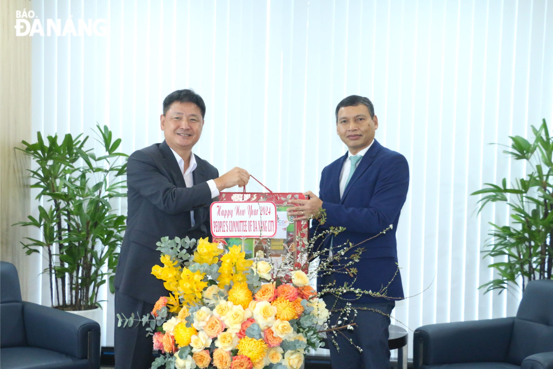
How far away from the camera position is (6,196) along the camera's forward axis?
3.50m

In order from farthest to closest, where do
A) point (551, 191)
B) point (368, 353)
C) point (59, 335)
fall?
point (551, 191) → point (59, 335) → point (368, 353)

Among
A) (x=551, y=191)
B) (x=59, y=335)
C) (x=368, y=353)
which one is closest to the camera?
(x=368, y=353)

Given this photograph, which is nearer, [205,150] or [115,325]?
[115,325]

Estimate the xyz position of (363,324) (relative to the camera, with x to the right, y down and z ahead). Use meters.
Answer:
(0.39, 0.63, 2.12)

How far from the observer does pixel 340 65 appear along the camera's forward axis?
145 inches

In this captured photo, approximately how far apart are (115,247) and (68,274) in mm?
740

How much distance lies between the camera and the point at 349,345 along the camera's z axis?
7.41 feet

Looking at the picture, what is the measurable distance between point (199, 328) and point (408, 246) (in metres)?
2.79

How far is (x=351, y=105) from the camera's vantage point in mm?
2309

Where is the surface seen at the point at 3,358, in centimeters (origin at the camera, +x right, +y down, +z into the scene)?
(-146, 93, 253)

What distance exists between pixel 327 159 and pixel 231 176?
5.84 ft

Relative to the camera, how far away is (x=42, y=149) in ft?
11.2

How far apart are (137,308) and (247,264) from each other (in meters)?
1.01

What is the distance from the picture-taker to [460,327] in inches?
103

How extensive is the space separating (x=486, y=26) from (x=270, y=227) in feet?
9.87

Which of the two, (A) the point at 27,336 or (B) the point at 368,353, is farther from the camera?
(A) the point at 27,336

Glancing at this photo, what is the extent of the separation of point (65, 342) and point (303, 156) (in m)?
2.08

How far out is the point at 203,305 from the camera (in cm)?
123

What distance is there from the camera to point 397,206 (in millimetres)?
2211

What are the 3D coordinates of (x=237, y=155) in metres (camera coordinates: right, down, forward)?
(-0.31, -0.23, 3.75)

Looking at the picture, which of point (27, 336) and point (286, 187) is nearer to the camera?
point (27, 336)

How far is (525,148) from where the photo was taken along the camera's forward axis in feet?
10.5
